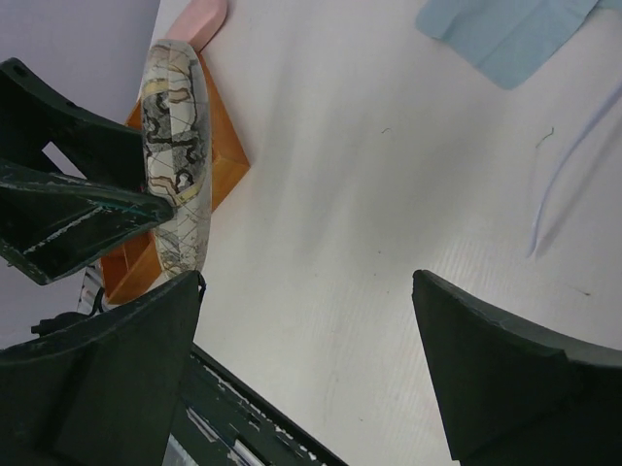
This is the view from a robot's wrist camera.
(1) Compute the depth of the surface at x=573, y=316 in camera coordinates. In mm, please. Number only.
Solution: 244
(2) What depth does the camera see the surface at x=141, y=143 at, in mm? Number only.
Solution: 252
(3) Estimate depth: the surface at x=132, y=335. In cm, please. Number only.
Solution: 9.1
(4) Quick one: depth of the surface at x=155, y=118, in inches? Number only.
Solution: 7.4
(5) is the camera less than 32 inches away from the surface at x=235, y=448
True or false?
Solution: true
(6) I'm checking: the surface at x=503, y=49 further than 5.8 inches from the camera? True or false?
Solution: true
